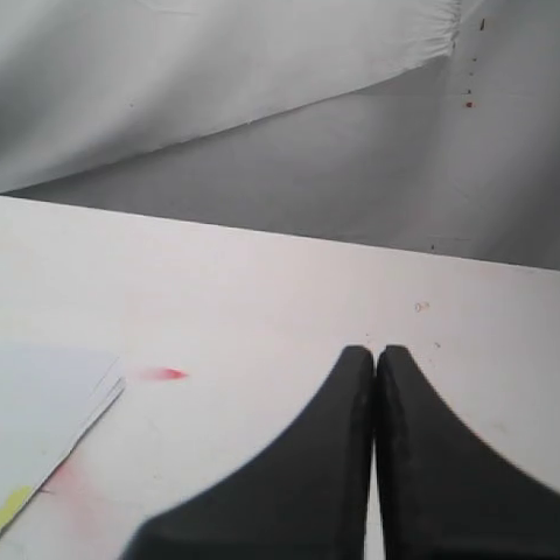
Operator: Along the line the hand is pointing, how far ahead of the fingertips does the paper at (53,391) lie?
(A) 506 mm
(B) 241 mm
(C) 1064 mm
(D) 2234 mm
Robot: B
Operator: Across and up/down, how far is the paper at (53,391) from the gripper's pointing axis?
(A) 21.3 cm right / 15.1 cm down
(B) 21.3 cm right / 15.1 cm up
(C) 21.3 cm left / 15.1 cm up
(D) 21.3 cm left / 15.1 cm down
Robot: D
